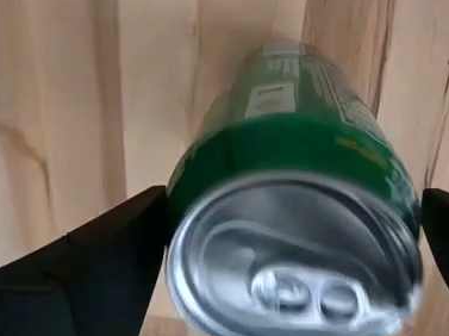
Estimate the left/right move needed to align the gripper with the can. [cm] Use a full sentence.
Centering the tool tip on the can calls for a sideways translation of 0.5 centimetres left.
